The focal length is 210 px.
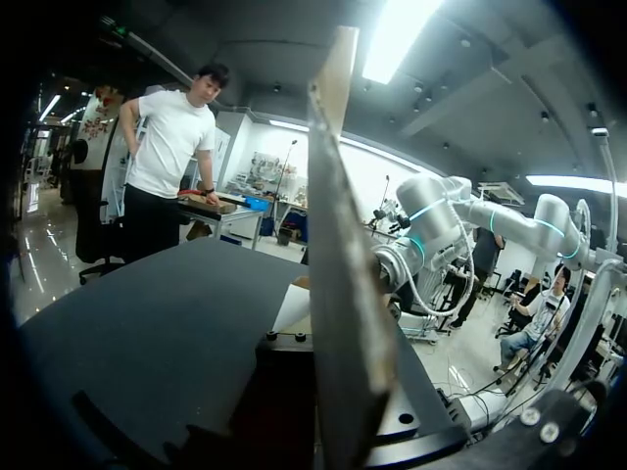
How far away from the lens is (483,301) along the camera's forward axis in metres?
3.652

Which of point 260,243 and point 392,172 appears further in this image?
point 392,172

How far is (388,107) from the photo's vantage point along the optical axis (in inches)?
129.24

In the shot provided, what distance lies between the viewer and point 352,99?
3.411 meters

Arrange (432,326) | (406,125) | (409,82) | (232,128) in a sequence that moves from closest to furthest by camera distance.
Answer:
1. (432,326)
2. (409,82)
3. (406,125)
4. (232,128)

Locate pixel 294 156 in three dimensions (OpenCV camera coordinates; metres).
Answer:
(-0.653, -1.993, 4.466)

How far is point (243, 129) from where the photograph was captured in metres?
3.900

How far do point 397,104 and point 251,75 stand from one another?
2988mm

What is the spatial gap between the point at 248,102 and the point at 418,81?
3.648 meters

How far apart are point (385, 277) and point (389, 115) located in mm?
4405

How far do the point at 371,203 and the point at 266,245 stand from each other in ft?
8.609

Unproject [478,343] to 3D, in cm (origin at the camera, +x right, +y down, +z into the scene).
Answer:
(196.6, 127.7, 181.3)

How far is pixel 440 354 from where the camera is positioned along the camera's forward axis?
1.530 metres

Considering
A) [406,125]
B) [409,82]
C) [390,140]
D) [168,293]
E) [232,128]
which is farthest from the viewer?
[390,140]

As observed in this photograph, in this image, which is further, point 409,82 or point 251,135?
point 251,135

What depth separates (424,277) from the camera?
6.034 feet

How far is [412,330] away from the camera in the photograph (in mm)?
1608

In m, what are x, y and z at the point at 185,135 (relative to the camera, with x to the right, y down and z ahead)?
(-0.646, -0.504, 0.719)

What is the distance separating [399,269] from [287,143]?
476.2cm

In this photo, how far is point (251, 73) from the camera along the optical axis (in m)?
2.939

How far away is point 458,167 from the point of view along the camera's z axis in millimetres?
4344

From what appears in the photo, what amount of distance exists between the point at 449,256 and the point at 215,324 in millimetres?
1889

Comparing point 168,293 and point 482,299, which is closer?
point 168,293
